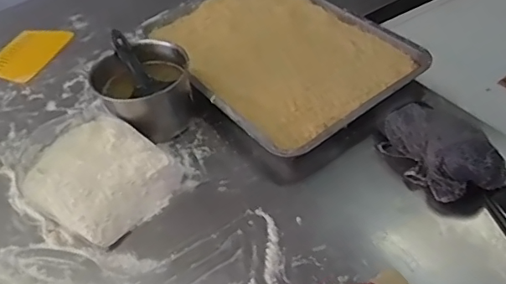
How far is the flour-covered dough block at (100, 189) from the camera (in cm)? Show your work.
Endpoints: (143, 135), (60, 224)
Physical span: about 17.6 cm
Span in pixels = sqrt((143 - 60)^2 + (224 - 135)^2) = 122 px
Focal length: about 520 px
Depth = focal length * physical span / span in pixels = 520 * 17.6 / 122 = 75.0 cm
